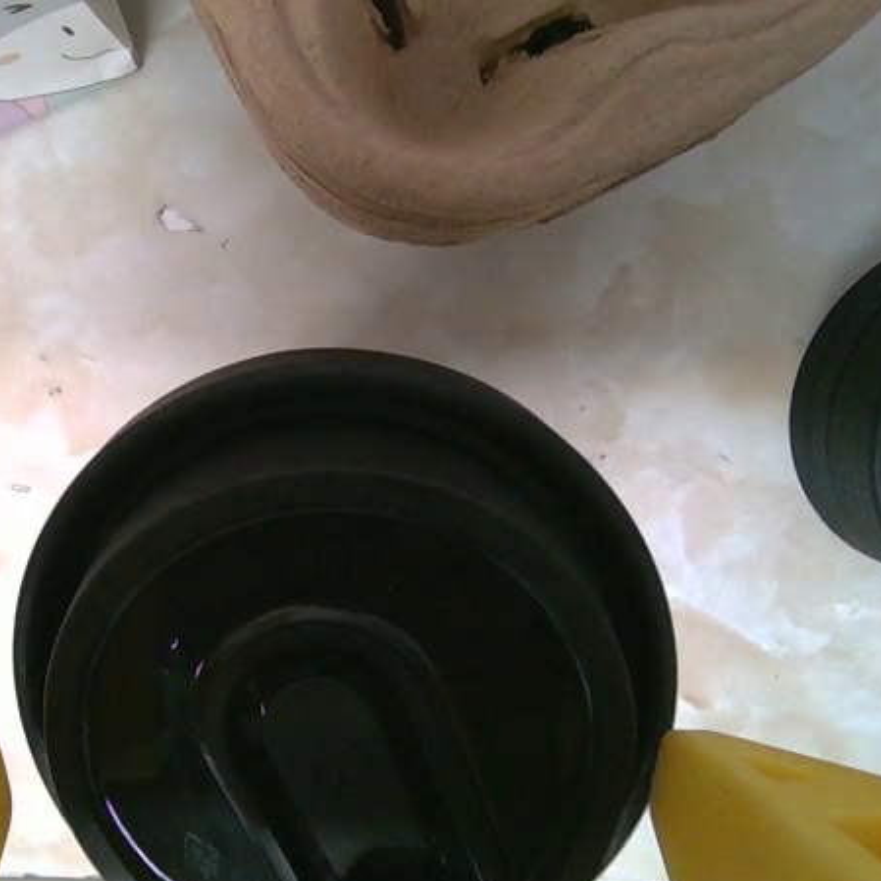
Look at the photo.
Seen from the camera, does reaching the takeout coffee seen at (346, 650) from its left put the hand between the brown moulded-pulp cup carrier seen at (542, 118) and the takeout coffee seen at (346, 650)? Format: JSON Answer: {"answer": "no"}
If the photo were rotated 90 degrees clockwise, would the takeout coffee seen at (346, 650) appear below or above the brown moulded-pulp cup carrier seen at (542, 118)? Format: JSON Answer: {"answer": "above"}
